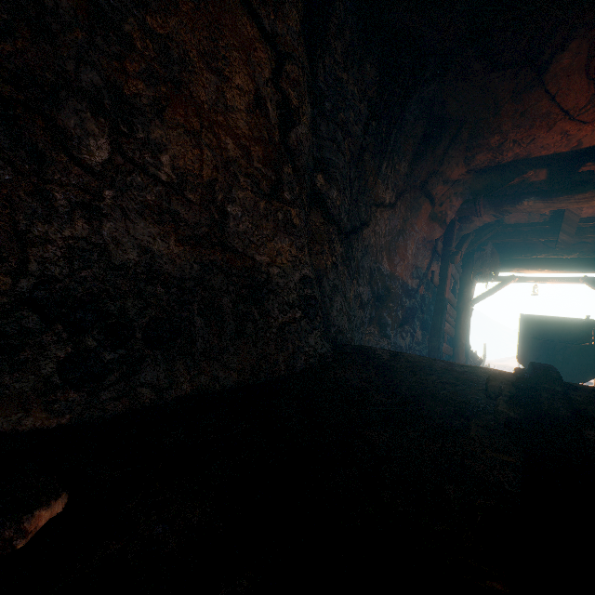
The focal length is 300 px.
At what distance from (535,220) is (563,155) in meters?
2.33

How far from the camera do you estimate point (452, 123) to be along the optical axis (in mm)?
5090

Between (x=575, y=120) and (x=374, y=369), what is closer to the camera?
(x=374, y=369)

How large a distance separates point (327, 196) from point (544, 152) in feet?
15.7

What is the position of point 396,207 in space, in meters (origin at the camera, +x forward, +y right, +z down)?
(5.51, 1.83, -1.66)

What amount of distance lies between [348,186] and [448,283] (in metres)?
3.97

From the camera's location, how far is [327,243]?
3.37 m

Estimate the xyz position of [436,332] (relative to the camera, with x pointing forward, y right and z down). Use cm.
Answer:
(636, 297, 75)

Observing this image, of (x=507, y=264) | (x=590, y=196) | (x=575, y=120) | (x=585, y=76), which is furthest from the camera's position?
(x=507, y=264)

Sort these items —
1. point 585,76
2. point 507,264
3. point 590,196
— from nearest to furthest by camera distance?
point 585,76 < point 590,196 < point 507,264

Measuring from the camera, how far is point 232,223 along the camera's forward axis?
231 centimetres

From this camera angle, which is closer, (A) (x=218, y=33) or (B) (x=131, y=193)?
(B) (x=131, y=193)

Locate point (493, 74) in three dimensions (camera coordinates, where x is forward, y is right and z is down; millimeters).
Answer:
(4191, 2757, -3137)

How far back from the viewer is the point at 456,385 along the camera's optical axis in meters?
1.93

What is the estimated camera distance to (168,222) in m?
2.04

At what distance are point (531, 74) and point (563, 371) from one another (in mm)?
4235

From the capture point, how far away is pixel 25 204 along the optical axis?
1570 mm

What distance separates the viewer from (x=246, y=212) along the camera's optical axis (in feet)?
7.86

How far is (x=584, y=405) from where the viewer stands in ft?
3.89

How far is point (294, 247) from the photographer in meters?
2.60

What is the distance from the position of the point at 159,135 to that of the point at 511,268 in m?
11.3

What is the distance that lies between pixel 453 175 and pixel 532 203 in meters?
1.58

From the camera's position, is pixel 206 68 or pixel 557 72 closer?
pixel 206 68
